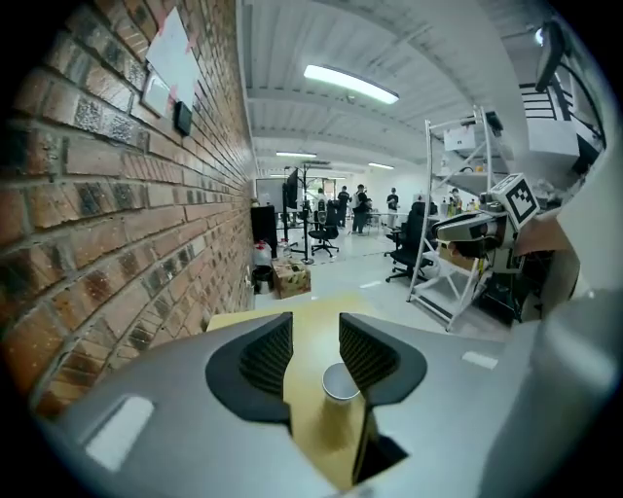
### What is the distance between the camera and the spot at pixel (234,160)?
3.7 feet

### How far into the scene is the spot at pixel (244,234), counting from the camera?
5.2 feet

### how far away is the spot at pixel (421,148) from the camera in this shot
10.7 feet

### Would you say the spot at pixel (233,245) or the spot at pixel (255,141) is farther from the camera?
The spot at pixel (255,141)

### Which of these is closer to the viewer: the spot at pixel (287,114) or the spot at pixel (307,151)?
The spot at pixel (287,114)

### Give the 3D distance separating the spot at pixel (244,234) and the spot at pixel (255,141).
10.2 feet

